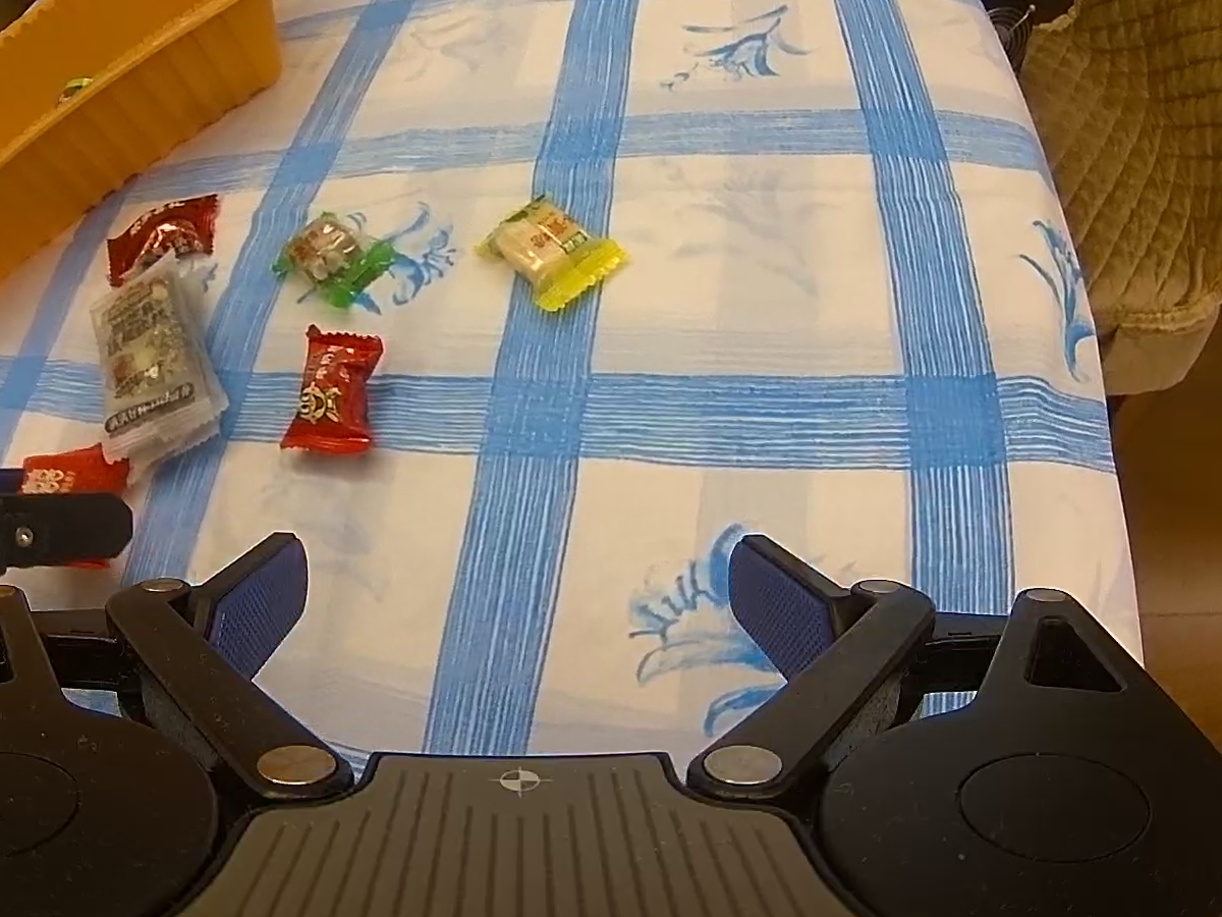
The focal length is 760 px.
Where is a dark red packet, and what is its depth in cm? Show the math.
Position in the image: (330, 423)
Opposite edges: (324, 452), (344, 334)
Size in the image = sqrt((344 - 324)^2 + (452 - 334)^2) = 120 px
Real size: about 3.7 cm
Distance = focal length * real size / size in the image = 760 * 3.7 / 120 = 23.4 cm
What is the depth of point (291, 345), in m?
0.25
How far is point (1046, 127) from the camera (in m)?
0.61
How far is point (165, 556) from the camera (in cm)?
22.2
